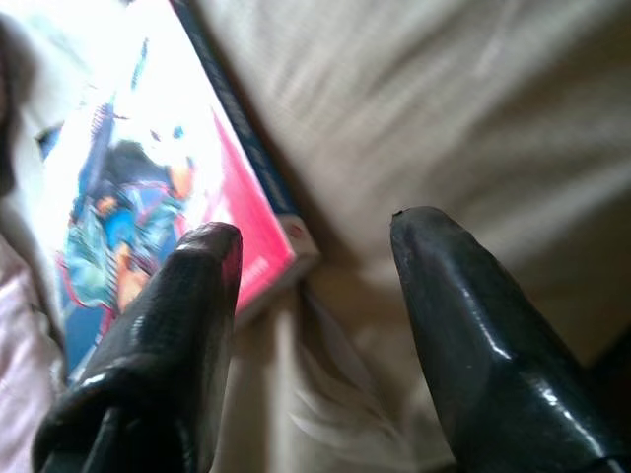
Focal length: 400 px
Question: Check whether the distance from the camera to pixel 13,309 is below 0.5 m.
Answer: Yes

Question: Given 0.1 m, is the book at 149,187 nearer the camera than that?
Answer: No

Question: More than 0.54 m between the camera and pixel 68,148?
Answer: No

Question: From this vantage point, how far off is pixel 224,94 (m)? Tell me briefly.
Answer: The depth of pixel 224,94 is 0.181 m.

